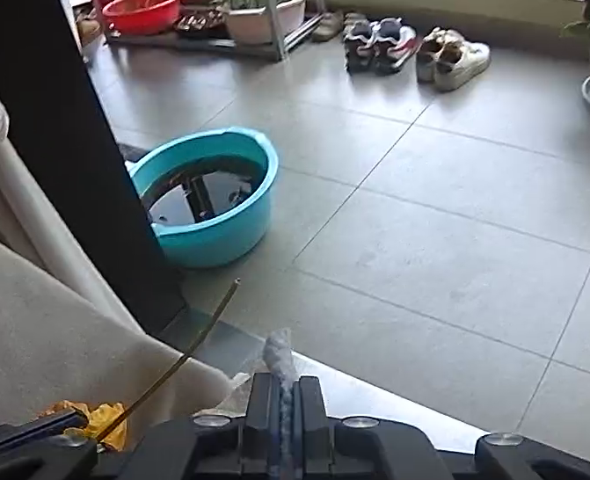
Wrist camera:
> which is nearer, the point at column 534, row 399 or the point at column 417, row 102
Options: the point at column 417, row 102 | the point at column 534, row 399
the point at column 534, row 399
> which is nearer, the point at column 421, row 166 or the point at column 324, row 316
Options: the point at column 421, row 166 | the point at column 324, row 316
the point at column 324, row 316
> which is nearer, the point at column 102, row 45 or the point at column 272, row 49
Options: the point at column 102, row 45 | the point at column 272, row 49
the point at column 272, row 49
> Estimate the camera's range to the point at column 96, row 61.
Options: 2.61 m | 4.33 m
2.61 m
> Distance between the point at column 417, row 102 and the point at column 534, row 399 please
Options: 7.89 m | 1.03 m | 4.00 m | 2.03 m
1.03 m
